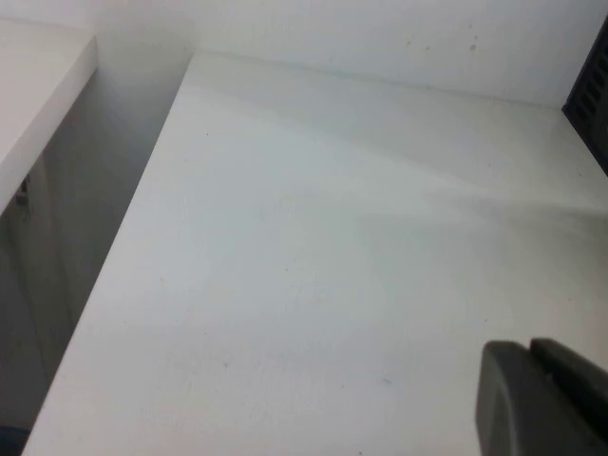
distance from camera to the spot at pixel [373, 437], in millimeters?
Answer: 262
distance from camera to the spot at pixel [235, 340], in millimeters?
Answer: 288
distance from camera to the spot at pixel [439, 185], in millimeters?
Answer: 443
